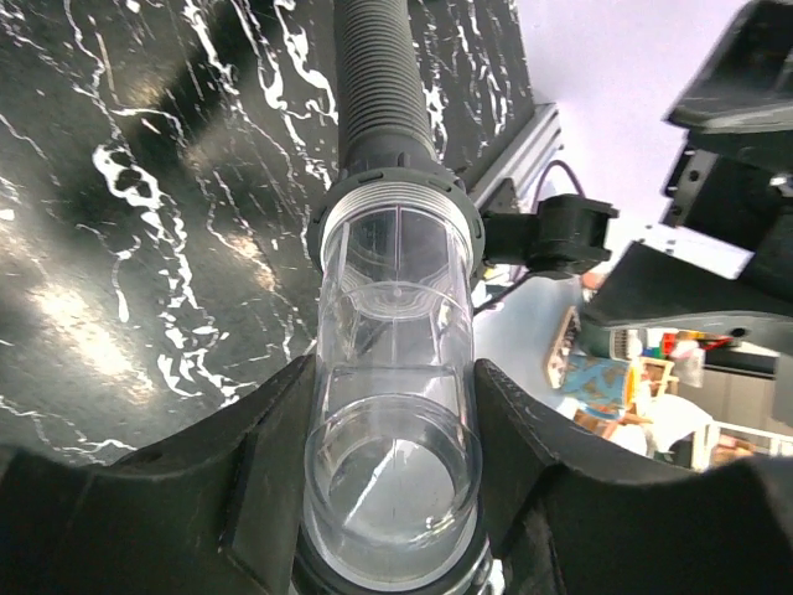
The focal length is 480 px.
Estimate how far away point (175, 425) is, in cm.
31.5
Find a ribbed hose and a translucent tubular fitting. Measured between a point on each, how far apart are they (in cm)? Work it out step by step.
Ribbed hose: pixel (384, 118), depth ≈ 20.4 cm
Translucent tubular fitting: pixel (392, 449), depth ≈ 11.2 cm
Gap in the image plane ≈ 11.2 cm
Depth gap = 20.4 − 11.2 = 9.2 cm
Total distance = √(gap in the image plane² + depth gap²) = √(11.2² + 9.2²) = 14.5 cm
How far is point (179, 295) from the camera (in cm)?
30.9
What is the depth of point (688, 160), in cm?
23.7
